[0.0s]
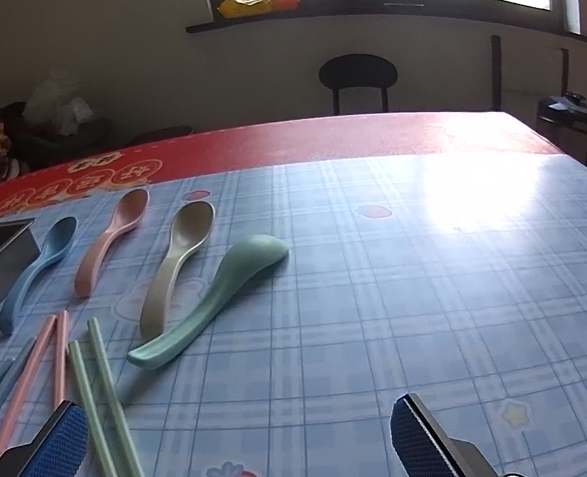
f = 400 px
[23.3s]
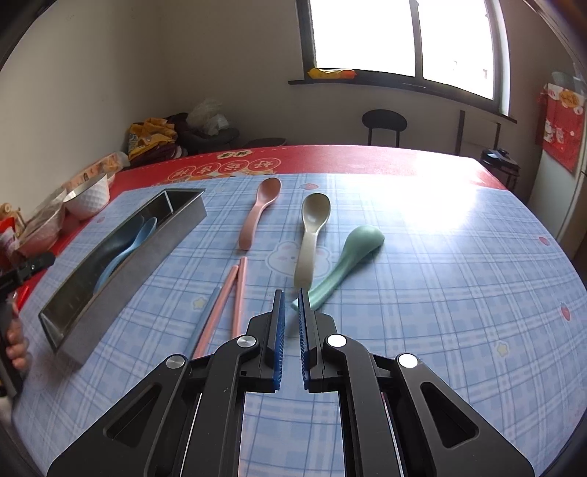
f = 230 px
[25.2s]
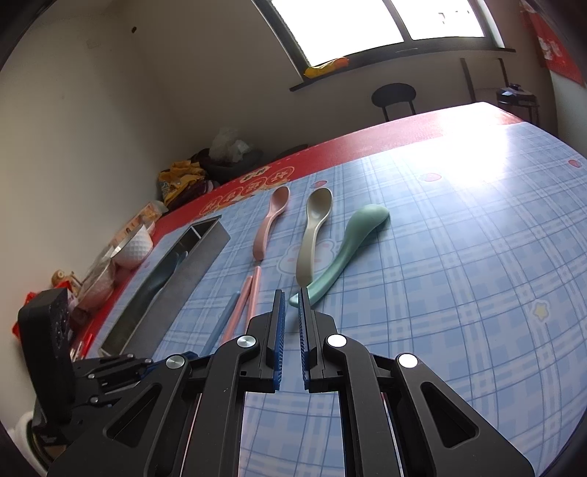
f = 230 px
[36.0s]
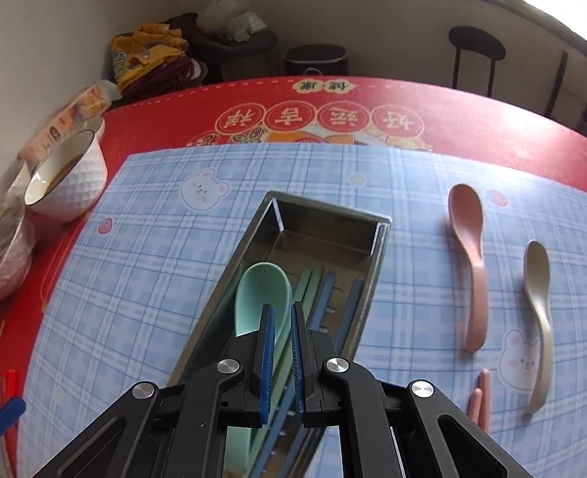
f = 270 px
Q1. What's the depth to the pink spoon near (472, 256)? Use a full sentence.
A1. The camera is separated from the pink spoon near (472, 256) by 18.3 cm.

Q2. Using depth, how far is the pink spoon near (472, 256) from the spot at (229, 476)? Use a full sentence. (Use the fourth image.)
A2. A straight line from the pink spoon near (472, 256) to the spot at (229, 476) would be 24.4 cm long.

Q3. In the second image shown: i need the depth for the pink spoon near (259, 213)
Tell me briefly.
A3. The pink spoon near (259, 213) sits 27.6 cm from the camera.

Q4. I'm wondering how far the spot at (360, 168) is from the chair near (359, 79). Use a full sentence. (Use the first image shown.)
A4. The distance from the chair near (359, 79) to the spot at (360, 168) is 89.3 cm.

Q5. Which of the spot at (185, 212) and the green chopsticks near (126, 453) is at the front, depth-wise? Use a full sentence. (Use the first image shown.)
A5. Of the spot at (185, 212) and the green chopsticks near (126, 453), nearest the camera position is the green chopsticks near (126, 453).

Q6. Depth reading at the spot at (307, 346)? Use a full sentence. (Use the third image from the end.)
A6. The estimated depth of the spot at (307, 346) from the camera is 7.7 cm.

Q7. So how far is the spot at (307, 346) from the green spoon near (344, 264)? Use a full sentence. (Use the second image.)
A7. distance from the spot at (307, 346) to the green spoon near (344, 264) is roughly 14.3 cm

